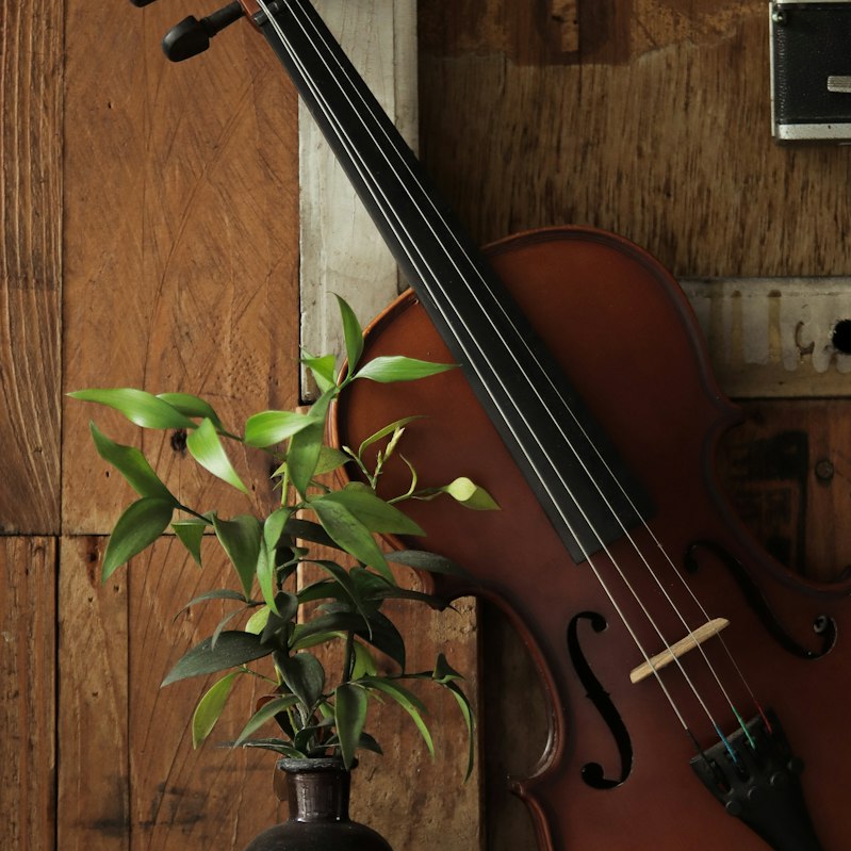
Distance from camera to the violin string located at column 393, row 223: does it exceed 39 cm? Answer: yes
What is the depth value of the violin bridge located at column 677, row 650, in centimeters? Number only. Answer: 84
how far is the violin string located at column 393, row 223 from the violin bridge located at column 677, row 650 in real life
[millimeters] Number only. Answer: 201
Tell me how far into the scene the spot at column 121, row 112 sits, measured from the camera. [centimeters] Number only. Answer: 95
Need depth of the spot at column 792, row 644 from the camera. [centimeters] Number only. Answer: 86
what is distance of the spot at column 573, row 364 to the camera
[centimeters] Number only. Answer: 88
